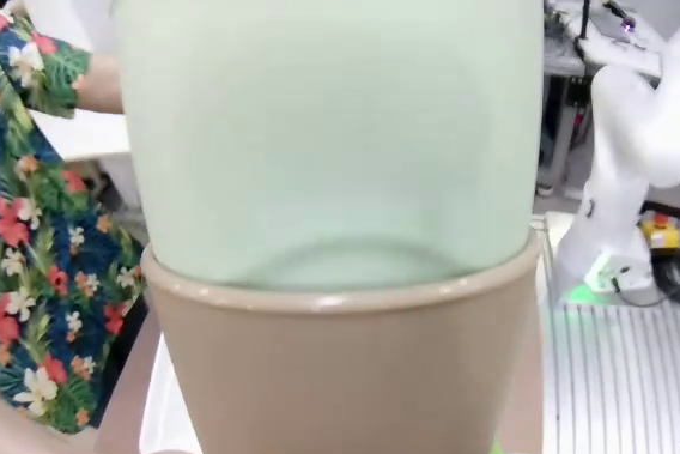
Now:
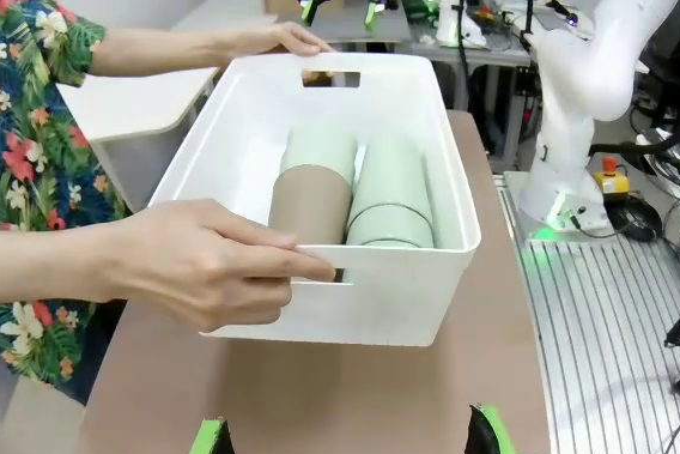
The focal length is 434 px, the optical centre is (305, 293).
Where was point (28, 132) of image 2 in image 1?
[16, 190]
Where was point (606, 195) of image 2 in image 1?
[653, 251]
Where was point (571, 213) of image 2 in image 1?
[613, 274]
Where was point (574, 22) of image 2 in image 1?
[631, 27]
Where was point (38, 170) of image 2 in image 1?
[33, 227]
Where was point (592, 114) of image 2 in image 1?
[648, 178]
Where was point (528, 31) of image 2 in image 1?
[583, 37]
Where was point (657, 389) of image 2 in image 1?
out of view
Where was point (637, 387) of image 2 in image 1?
out of view
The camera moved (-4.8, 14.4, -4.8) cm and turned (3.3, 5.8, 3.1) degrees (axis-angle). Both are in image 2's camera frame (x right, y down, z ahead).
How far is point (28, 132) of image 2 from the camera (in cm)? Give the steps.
Match in image 1: (16, 190)
Lens distortion: too large to triangulate
Estimated depth ≈ 51.5 cm
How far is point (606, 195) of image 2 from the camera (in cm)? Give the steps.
Match in image 1: (653, 251)
Lens distortion: too large to triangulate
Estimated depth ≈ 84.0 cm
